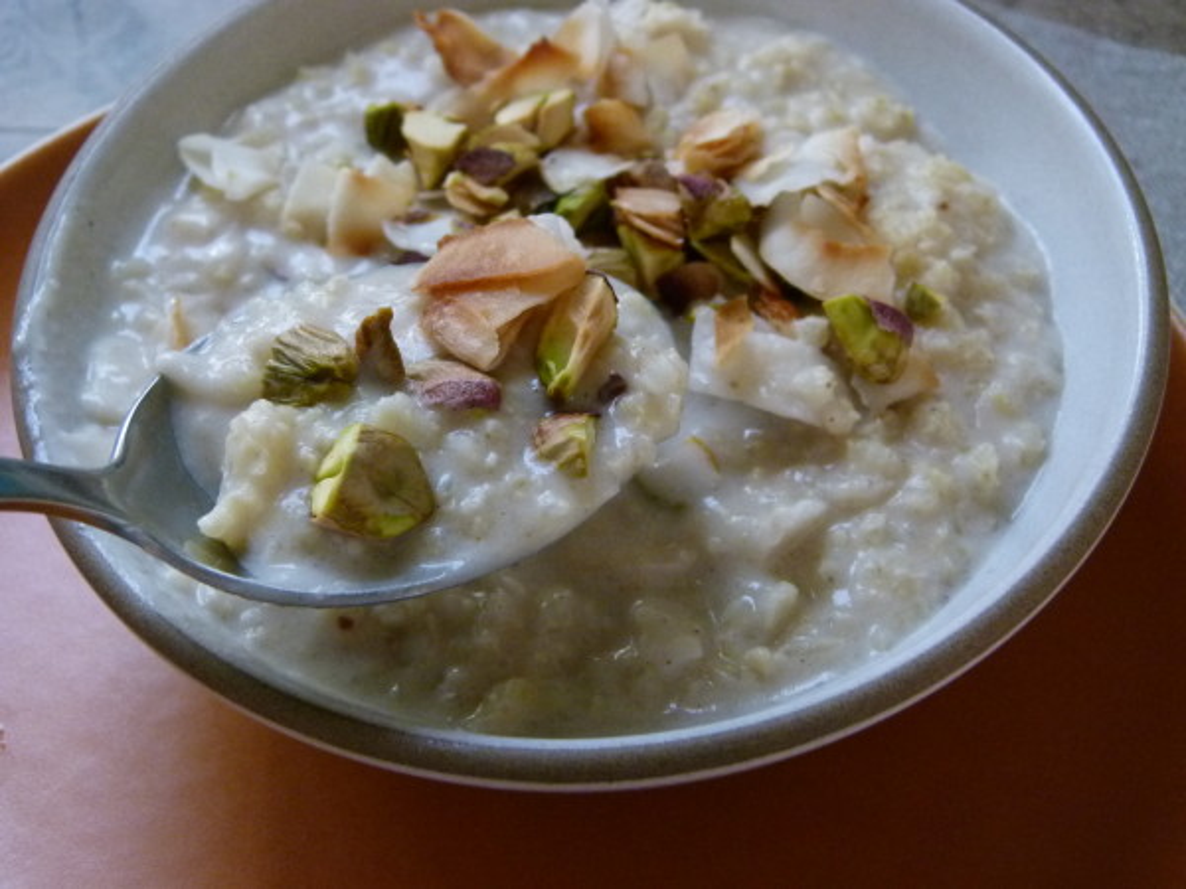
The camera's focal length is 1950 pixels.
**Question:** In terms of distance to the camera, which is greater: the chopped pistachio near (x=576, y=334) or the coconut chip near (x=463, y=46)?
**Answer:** the coconut chip

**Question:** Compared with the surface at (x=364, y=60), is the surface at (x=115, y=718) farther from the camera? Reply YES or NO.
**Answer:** NO

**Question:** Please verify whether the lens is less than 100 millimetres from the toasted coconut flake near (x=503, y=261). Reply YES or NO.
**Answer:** NO

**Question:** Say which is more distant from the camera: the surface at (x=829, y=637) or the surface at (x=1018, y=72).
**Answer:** the surface at (x=1018, y=72)

